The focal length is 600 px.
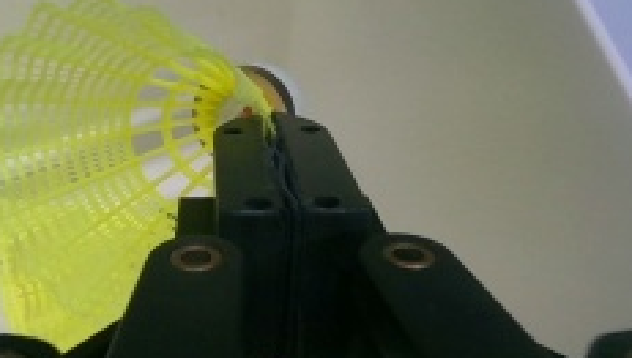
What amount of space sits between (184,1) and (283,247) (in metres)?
0.145

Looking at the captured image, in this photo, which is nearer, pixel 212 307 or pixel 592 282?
pixel 212 307

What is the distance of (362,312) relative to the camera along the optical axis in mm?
79

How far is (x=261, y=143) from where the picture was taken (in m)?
0.117

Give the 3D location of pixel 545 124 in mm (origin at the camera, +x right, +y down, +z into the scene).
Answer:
(100, -24, 283)

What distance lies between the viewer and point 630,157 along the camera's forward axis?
29.0cm

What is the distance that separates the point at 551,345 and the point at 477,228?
0.183ft

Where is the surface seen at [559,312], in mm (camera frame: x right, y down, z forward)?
(99, 56, 263)

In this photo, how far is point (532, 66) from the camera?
28.8 centimetres

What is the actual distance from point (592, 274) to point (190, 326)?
244mm

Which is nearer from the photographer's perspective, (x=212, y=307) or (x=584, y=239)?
(x=212, y=307)

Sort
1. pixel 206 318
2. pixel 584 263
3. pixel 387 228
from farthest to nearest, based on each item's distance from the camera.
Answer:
pixel 584 263
pixel 387 228
pixel 206 318

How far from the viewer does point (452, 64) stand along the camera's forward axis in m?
0.277

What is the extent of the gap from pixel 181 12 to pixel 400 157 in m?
0.109

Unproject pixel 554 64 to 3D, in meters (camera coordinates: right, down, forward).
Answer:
(0.107, -0.052, 0.292)

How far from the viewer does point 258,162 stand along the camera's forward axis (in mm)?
104

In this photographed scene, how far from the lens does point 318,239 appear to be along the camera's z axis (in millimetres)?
87

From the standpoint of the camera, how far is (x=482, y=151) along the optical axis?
271 millimetres

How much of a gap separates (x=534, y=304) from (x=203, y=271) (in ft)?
0.707

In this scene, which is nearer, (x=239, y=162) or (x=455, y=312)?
(x=455, y=312)

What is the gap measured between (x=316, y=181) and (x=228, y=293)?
0.096 feet

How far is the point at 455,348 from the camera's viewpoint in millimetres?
64

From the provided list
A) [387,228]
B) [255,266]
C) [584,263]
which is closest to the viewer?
[255,266]
